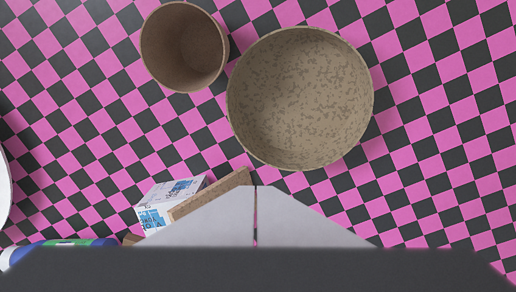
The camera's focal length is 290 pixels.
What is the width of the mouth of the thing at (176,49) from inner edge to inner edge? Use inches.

2.4 inches

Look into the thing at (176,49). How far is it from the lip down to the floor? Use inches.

2.6 inches

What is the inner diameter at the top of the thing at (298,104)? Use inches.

4.7 inches

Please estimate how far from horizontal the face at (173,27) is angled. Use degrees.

82 deg

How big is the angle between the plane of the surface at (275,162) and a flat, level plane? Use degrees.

87 deg

